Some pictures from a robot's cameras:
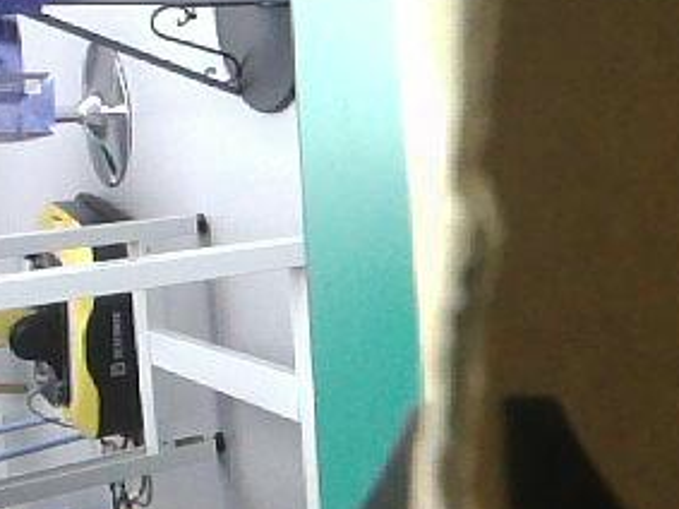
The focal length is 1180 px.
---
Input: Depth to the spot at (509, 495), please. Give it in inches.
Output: 3.8
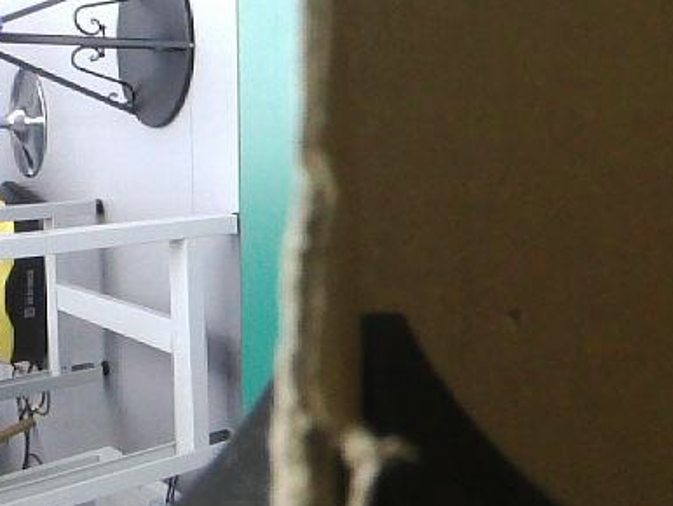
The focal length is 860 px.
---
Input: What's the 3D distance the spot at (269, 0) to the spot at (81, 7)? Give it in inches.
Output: 127.3
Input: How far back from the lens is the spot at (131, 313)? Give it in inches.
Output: 123.4
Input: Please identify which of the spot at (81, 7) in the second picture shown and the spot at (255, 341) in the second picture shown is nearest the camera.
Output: spot at (255, 341) in the second picture shown
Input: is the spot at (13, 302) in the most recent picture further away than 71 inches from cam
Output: yep
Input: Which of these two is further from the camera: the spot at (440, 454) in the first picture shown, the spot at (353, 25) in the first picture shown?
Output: spot at (353, 25) in the first picture shown
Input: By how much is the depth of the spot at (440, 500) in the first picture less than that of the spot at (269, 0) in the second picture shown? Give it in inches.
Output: 19.0
